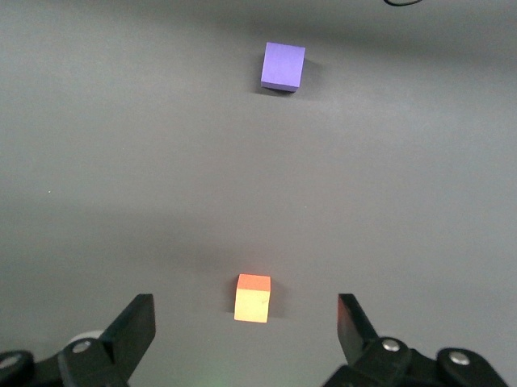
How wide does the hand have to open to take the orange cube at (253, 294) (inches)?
I'd estimate 2.3in.
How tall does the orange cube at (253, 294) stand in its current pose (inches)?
It's 2.4in tall.
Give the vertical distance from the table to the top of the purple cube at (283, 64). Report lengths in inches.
Its top is 2.4in up.
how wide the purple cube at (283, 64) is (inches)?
That'd be about 2.3in.
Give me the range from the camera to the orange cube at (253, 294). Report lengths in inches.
Depth: 21.8in.
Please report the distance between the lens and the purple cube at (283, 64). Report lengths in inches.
I'd estimate 19.1in.
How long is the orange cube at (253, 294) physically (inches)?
Somewhere around 3.2in.
